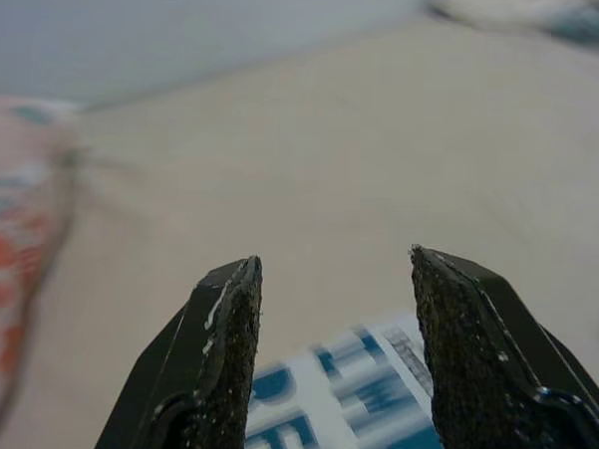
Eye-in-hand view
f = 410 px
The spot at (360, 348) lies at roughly 25 cm from the camera.
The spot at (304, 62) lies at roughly 81 cm from the camera.
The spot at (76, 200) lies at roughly 48 cm from the camera.
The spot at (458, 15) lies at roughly 82 cm from the camera.
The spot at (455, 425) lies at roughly 8 cm from the camera.
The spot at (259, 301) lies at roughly 11 cm from the camera.
